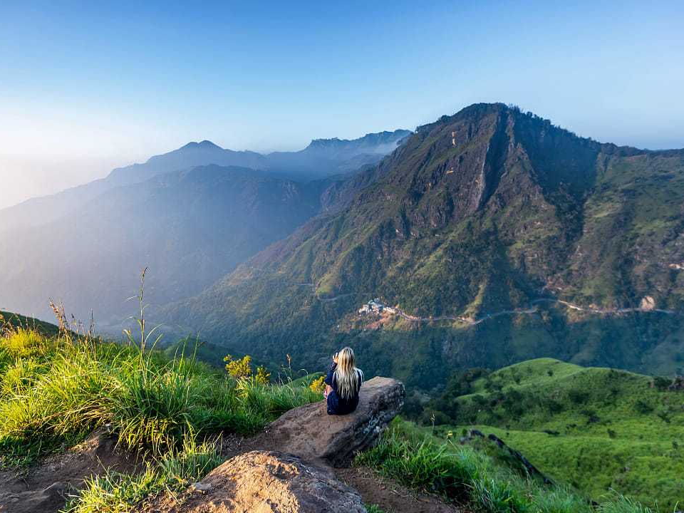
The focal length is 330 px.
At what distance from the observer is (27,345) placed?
21.7 feet

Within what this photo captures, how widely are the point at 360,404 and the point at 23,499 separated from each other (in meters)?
4.77

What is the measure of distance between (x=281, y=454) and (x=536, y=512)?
3.80 meters

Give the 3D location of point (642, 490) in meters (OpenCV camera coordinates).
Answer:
(20.60, 16.17, 22.86)

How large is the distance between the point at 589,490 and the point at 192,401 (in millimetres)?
33454

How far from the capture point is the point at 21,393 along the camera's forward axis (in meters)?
4.84

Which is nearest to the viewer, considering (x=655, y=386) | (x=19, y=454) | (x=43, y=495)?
(x=43, y=495)

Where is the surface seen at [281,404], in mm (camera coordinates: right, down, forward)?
(-1229, 3011, 6570)

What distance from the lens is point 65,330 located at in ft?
18.0

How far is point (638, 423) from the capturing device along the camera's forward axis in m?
38.8

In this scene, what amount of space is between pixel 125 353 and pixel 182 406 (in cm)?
358

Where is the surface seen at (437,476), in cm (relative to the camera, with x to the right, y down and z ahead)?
(129, 299, 444)

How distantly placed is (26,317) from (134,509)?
13.0m

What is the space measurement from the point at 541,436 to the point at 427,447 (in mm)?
40040

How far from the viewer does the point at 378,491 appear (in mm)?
4239

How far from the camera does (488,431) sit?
1445 inches

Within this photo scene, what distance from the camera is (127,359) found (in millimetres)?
5387

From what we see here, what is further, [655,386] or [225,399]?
[655,386]

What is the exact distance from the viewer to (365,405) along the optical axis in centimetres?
627

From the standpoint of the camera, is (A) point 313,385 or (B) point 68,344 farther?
(A) point 313,385

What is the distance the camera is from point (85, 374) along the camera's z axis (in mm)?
4415

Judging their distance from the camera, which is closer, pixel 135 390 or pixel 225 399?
pixel 135 390

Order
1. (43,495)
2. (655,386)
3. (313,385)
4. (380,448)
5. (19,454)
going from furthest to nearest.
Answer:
(655,386)
(313,385)
(380,448)
(19,454)
(43,495)
